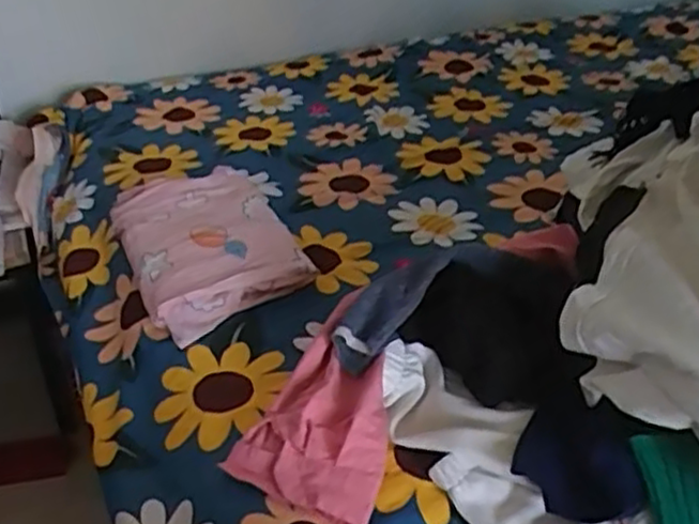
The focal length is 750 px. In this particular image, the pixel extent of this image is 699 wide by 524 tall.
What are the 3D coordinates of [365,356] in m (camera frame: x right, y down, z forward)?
(0.016, 0.093, 0.739)

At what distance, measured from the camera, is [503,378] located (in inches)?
28.99

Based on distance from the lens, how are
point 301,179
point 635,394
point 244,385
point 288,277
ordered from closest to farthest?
point 635,394 < point 244,385 < point 288,277 < point 301,179

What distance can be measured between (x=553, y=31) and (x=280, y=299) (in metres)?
1.214

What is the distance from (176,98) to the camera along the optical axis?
1438 mm

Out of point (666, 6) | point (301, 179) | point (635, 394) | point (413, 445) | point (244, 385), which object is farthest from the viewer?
point (666, 6)

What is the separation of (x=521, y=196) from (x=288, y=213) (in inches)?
13.77

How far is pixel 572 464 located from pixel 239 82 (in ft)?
3.622

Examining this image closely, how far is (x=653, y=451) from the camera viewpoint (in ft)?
1.973

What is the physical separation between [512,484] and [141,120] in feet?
3.251

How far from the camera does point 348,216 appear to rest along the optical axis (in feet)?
3.593

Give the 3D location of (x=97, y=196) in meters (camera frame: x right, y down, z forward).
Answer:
(-0.403, -0.106, 1.183)

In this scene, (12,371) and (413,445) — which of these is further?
(12,371)

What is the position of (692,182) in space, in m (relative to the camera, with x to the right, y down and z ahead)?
(0.306, -0.071, 0.683)

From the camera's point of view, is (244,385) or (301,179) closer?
(244,385)

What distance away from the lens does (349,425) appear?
682mm

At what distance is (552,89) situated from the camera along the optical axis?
4.988 feet

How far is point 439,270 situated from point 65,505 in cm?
99.3

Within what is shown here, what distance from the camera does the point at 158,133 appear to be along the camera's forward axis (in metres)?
1.339

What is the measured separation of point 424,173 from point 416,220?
6.29 inches

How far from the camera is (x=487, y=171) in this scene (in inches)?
48.03

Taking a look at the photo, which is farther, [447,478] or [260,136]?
[260,136]

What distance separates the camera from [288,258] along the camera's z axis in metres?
0.936
